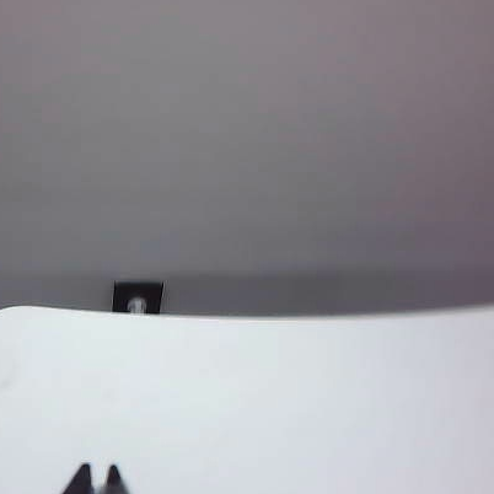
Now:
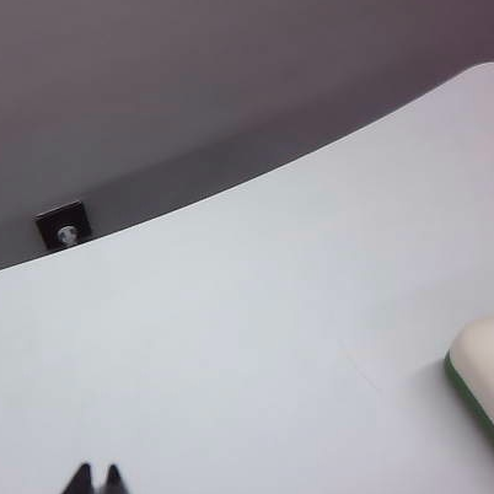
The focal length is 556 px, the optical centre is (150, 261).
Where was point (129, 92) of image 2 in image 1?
[249, 199]
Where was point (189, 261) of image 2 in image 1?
[282, 368]
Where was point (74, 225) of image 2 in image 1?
[146, 300]
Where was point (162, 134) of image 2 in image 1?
[262, 246]
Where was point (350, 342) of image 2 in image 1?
out of view
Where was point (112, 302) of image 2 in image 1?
[197, 380]
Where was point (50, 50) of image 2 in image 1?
[197, 139]
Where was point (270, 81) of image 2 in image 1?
[379, 235]
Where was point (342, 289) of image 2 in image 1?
[433, 453]
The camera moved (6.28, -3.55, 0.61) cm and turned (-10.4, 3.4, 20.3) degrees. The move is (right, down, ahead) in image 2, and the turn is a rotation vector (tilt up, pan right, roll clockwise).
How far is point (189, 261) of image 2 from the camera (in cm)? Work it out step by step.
In image 1: (282, 368)
Lens distortion: small
With the camera's turn undone = (282, 368) rotated by (10.4, -3.4, -20.3) degrees = (258, 222)
Parallax in x = 258 − 189 = 69 px
Pixels from centre = 258 − 150 = 108 px
Depth = (focal length × move right − pixels from centre × move ahead) ÷ parallax = (556 × 6.28 − 108 × 0.61) ÷ 69 = (3491.68 − 65.88) ÷ 69 = 3425.8 ÷ 69 = 49.6 cm
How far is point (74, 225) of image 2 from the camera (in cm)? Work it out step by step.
In image 1: (146, 300)
Lens distortion: small
With the camera's turn undone = (146, 300) rotated by (10.4, -3.4, -20.3) degrees = (110, 206)
Parallax in x = 110 − 74 = 36 px
Pixels from centre = 110 − 150 = -40 px
Depth = (focal length × move right − pixels from centre × move ahead) ÷ parallax = (556 × 6.28 − (-40) × 0.61) ÷ 36 = (3491.68 − (-24.4)) ÷ 36 = 3516.08 ÷ 36 = 97.7 cm
